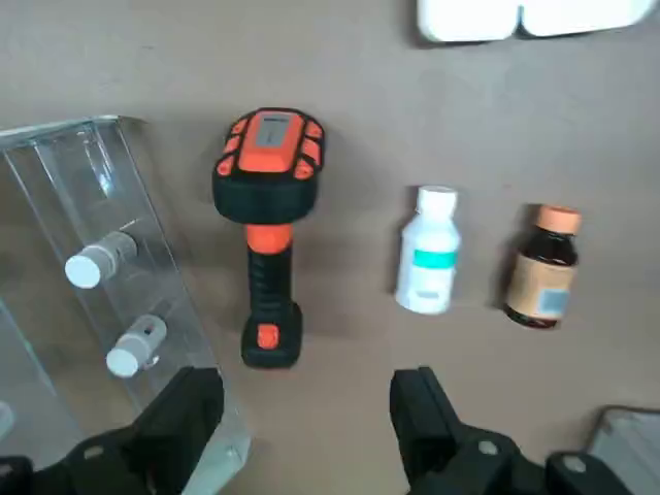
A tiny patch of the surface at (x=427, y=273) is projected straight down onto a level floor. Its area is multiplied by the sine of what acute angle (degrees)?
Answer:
80 deg
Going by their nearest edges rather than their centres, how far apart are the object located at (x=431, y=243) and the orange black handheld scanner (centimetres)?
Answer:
8 cm
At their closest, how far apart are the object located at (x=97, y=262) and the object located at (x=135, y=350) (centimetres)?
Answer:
5 cm
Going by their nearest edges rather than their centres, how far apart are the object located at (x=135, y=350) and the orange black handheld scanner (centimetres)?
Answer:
9 cm
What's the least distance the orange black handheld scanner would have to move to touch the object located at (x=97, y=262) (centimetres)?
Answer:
11 cm
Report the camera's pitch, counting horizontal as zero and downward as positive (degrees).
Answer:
70 deg
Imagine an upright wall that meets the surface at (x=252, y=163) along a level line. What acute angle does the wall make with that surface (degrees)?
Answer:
43 deg
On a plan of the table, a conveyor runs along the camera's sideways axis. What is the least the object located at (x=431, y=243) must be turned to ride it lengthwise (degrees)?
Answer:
86 deg
